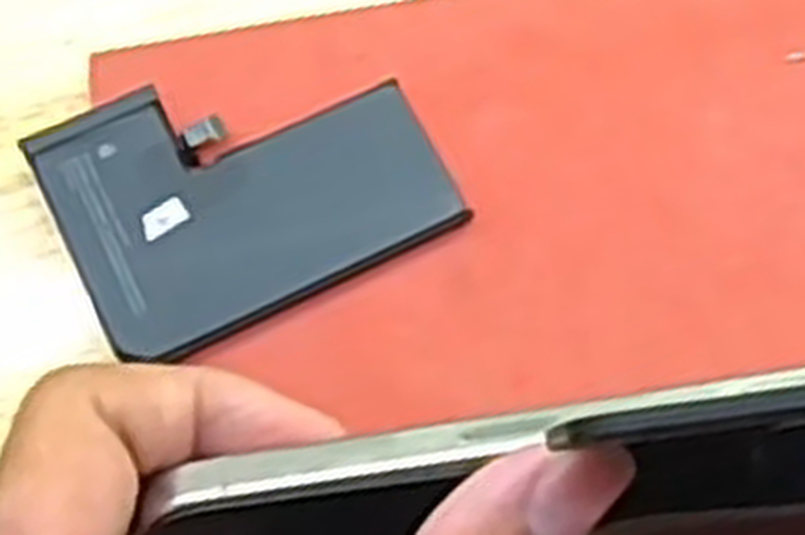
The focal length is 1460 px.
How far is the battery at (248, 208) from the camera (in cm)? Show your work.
Edge pixels: (72, 263), (412, 108)
True size ≈ 7.7 cm
Size in the image = sqrt((412 - 72)^2 + (263 - 108)^2) = 374 px
Depth = focal length * true size / size in the image = 1460 * 7.7 / 374 = 30.1 cm
